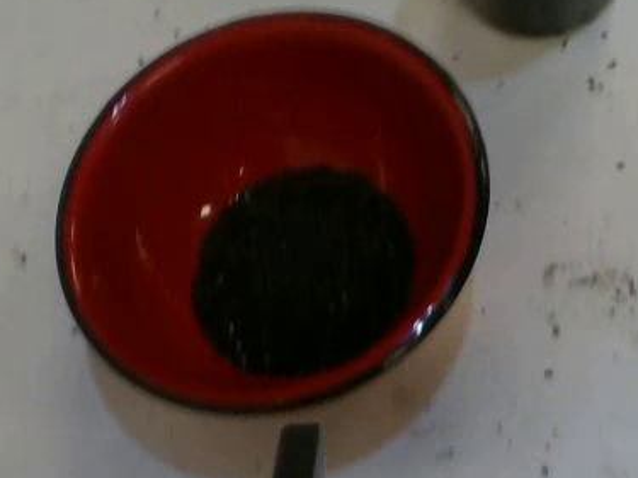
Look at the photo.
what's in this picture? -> a blurry view from above of a dark-rimmed bowl, red inside with a dark patch at the bottom, on a pale, speckled surface with part of a dark object at the top edge.
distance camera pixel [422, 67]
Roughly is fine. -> 0.37 metres.
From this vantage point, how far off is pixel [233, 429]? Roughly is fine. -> 0.39 metres.
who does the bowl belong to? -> i can't tell who owns it from a photo.
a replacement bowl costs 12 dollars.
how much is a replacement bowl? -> 12 dollars
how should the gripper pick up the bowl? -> grip it gently by the rim and keep it level in case there's something loose inside.
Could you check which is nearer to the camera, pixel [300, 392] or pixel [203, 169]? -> Pixel [300, 392].
